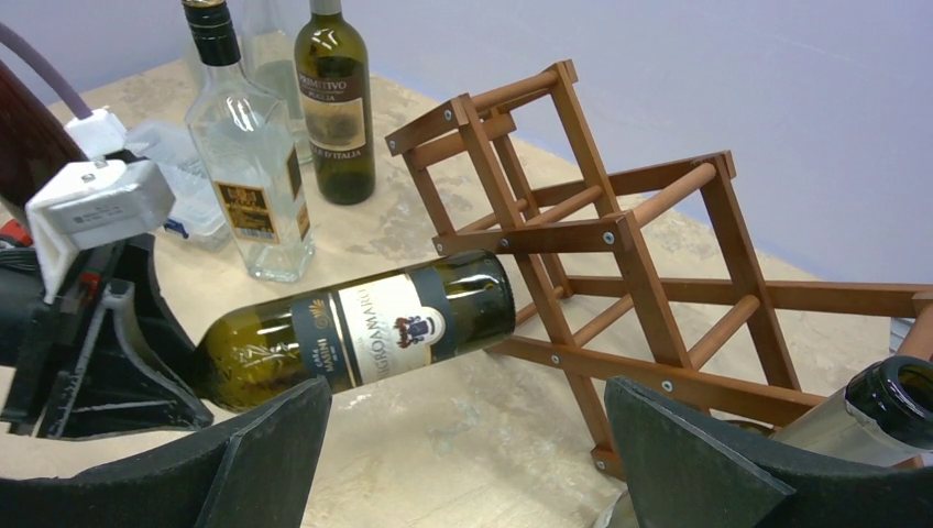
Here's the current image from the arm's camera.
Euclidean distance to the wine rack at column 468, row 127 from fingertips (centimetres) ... 25.3
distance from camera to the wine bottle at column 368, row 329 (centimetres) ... 30.8
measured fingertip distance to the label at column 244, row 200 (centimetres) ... 36.2
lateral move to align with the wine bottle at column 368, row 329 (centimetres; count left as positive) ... +6.5
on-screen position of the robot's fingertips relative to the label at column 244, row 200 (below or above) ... below
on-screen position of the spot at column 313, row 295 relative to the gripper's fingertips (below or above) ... above
